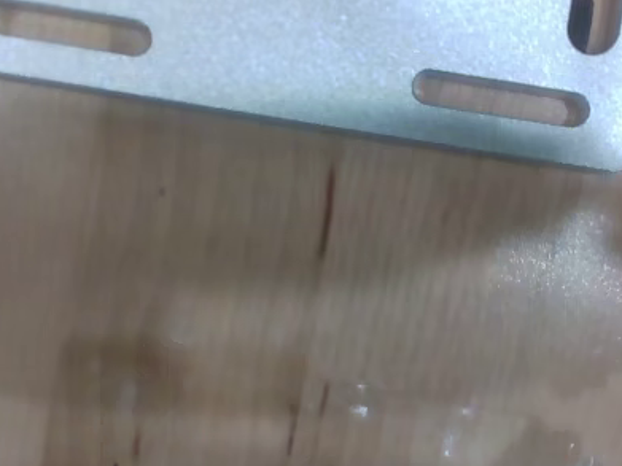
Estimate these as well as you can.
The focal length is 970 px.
From the camera, how far is the spot at pixel 349,458? Round it.
about 7 inches
Is distance camera to the spot at pixel 463,75 smaller than 5 inches? True or false?
false
How far does the spot at pixel 349,458 sit from the spot at pixel 320,315? Round it.
about 1 inch
How far away from the viewer does the spot at pixel 10,236 sit? Round it.
about 7 inches
